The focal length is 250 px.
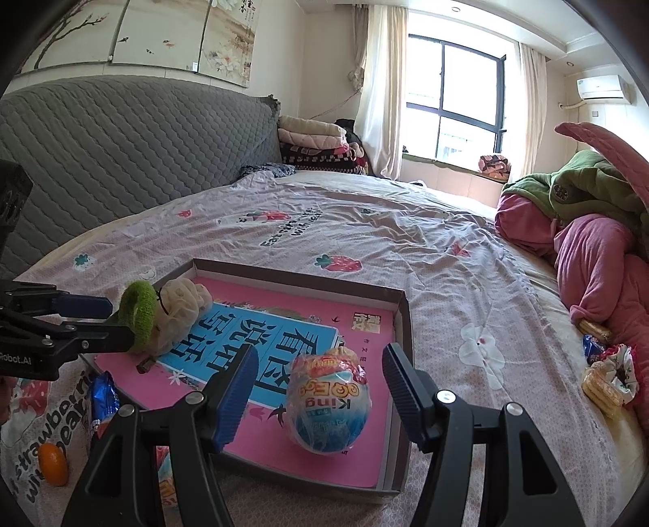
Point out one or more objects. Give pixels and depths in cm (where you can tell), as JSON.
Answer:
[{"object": "green ring", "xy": [138, 316]}, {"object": "beige plush", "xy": [183, 303], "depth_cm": 22.0}, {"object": "tray", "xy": [402, 324], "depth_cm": 25.3}, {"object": "bed", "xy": [406, 243], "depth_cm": 51.0}, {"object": "wrapped egg-shaped toy", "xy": [327, 405], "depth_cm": 12.7}, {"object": "shallow box", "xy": [379, 392], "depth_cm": 18.9}]

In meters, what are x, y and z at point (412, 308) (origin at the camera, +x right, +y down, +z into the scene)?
(0.118, 0.032, 0.309)

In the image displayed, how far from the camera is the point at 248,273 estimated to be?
0.326m

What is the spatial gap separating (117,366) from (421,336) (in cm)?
33.2

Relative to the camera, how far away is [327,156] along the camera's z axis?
169.5cm

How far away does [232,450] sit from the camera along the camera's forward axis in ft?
0.447

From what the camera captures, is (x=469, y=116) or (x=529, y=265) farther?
(x=469, y=116)

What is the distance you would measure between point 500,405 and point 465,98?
3744mm

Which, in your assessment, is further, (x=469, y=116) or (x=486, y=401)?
(x=469, y=116)

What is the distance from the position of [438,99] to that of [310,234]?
3384 mm

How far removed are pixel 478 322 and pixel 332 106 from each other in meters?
2.735

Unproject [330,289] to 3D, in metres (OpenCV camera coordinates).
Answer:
(0.010, 0.007, 0.305)

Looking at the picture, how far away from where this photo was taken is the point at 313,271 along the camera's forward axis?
0.384 metres

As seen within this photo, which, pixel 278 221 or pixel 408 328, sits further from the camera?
pixel 278 221

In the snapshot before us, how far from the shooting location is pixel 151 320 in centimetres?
19.3

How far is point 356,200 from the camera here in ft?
2.544

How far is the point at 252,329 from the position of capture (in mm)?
252

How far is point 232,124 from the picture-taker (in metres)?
1.103
